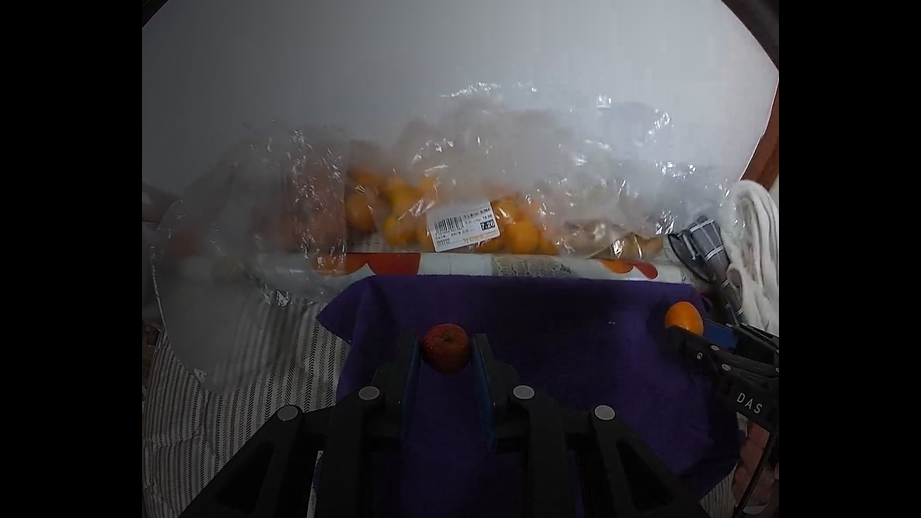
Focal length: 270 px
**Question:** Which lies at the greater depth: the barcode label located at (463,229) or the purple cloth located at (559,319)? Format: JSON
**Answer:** {"result": "barcode label"}

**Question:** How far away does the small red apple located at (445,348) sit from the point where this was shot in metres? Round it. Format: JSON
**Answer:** {"result_m": 0.11}

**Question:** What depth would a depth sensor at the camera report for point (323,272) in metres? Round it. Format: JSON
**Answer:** {"result_m": 0.18}

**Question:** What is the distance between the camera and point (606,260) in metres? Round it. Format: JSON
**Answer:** {"result_m": 0.23}

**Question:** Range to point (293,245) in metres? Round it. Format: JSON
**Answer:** {"result_m": 0.18}

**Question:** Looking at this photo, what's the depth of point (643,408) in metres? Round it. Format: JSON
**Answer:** {"result_m": 0.16}

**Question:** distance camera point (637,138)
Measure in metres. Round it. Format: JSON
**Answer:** {"result_m": 0.21}

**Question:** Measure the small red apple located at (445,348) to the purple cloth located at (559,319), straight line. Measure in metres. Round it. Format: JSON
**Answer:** {"result_m": 0.12}

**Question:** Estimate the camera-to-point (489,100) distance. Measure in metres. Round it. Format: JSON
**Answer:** {"result_m": 0.22}

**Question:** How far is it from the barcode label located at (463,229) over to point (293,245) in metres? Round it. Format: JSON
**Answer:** {"result_m": 0.14}

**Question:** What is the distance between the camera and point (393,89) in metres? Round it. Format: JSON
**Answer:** {"result_m": 0.22}

